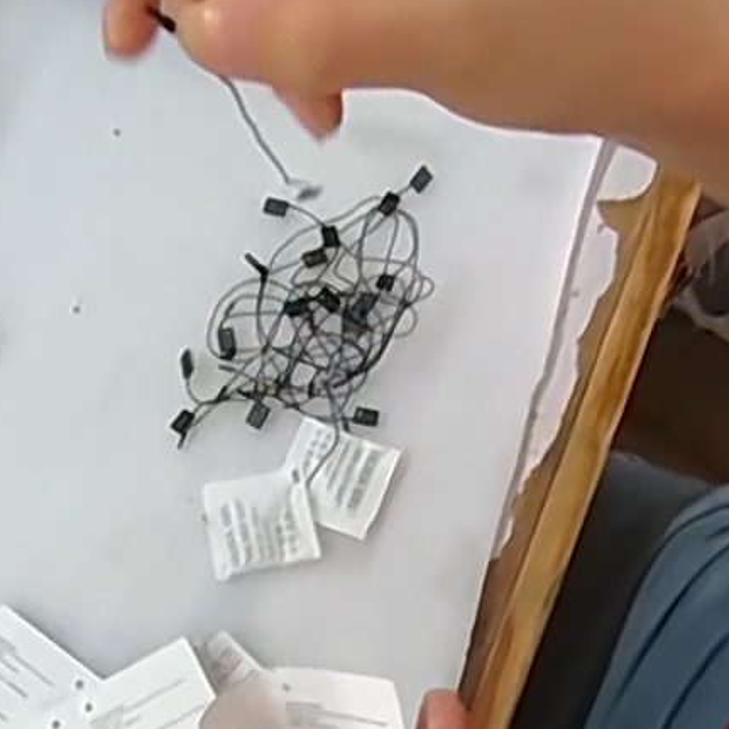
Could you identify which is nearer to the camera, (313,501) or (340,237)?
(313,501)

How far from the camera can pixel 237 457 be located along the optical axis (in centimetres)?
42.6

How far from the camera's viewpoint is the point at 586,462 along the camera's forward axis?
0.438 m

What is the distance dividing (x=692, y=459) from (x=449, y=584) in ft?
1.433

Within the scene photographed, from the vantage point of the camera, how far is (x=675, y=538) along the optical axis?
1.586ft

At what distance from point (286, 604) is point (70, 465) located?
0.353 feet

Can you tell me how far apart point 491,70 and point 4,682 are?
0.984 feet

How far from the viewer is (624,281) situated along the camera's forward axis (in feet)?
1.524

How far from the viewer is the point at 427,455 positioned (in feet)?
1.416

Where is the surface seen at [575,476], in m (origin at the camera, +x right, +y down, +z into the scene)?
(0.088, 0.047, 0.435)

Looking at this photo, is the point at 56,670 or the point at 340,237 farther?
the point at 340,237

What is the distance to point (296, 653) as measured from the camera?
1.298 ft

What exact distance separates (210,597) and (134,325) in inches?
4.81

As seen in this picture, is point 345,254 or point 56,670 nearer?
point 56,670

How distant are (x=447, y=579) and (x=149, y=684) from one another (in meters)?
0.122

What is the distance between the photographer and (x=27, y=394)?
437 mm

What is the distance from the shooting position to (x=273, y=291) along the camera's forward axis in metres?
0.450

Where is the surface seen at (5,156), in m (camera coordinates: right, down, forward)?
(-0.160, -0.092, 0.475)

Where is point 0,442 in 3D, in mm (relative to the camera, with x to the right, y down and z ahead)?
(-151, 32, 431)

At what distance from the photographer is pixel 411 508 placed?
0.421 m

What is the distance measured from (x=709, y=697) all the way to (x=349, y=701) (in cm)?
16.7
